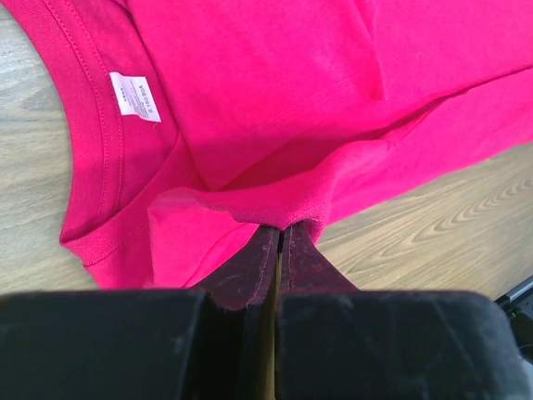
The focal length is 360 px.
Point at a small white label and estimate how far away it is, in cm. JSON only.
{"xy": [133, 91], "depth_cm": 21.3}
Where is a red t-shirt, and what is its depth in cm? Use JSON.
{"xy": [316, 84], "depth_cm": 27.2}
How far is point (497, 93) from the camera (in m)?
0.386
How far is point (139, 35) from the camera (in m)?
0.206
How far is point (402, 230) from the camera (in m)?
0.389
